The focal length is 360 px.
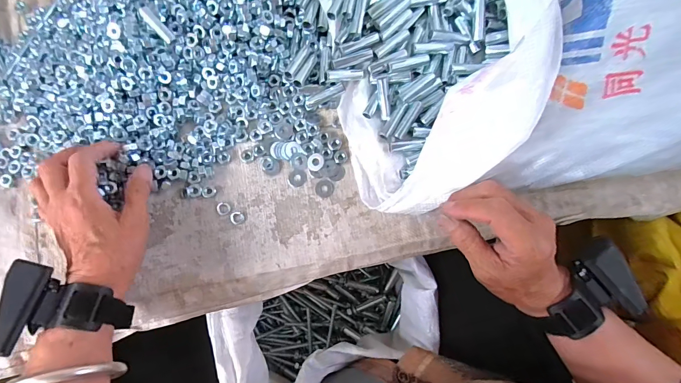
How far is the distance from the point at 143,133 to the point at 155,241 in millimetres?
113

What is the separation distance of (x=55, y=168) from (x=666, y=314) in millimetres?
644

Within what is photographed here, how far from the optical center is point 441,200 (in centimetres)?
32.6

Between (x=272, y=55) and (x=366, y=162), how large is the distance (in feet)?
0.491

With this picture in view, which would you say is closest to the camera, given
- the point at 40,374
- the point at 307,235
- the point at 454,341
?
the point at 40,374

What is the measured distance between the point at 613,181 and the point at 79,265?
0.523 m

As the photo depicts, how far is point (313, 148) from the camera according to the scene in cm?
37.7

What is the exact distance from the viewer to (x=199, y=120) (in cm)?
37.4

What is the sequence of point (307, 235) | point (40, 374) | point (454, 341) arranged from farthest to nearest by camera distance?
point (454, 341) > point (307, 235) > point (40, 374)

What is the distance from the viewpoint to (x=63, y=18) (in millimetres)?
384

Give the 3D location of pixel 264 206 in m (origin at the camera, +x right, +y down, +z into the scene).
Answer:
(-0.081, 0.016, 0.373)

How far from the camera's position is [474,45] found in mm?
381

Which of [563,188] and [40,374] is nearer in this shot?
[40,374]

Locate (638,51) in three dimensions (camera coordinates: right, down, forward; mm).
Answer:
(231, -109, 288)

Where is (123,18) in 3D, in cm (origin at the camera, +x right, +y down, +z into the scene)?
(-22.8, -18.1, 36.0)

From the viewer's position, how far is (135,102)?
35.7cm

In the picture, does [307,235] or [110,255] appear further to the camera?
[307,235]

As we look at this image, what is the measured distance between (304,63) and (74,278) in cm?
29.4

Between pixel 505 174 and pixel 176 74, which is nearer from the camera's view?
pixel 505 174

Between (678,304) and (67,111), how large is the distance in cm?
68.1

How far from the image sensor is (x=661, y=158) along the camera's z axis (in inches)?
12.34

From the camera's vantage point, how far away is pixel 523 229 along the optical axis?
0.274 meters

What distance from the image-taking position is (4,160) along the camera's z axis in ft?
1.187
